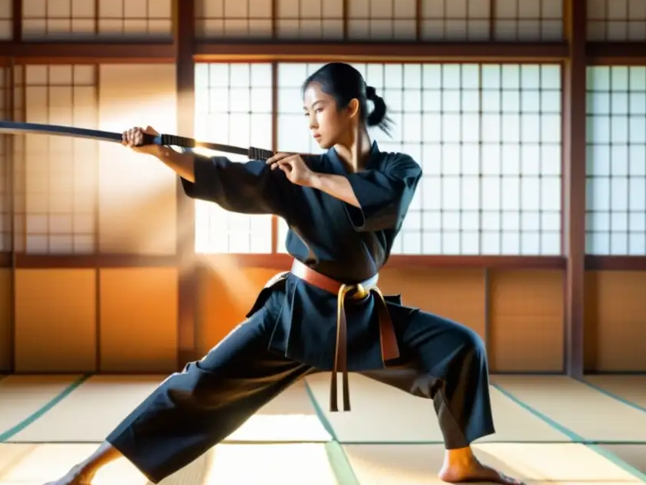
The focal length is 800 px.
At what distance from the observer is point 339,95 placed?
2.62 metres

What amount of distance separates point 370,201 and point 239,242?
120 inches

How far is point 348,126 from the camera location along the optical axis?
2.67 m

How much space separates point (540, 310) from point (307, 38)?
2.38 metres

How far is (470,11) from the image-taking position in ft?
17.6

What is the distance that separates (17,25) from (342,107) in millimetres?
3445

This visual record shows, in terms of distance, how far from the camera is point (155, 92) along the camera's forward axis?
17.1 ft

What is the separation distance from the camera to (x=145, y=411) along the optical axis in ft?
8.18

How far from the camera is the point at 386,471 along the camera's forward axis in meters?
2.84

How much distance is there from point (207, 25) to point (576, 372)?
3.33m

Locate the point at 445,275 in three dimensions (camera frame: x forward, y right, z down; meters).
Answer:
(5.31, 0.81, 0.22)

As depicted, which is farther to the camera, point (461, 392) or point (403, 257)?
point (403, 257)

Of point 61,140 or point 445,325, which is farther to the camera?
point 61,140

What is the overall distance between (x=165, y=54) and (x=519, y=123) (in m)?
2.39

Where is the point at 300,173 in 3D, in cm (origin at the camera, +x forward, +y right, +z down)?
(245, -7, -21)

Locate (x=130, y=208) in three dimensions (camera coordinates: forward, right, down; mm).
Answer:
(5211, -1259, -221)

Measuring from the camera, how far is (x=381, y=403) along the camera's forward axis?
4210mm

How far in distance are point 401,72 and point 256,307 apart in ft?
10.2

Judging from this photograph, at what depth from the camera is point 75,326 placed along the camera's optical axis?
17.0ft

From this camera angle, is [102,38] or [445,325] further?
[102,38]

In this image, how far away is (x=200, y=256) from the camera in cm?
523
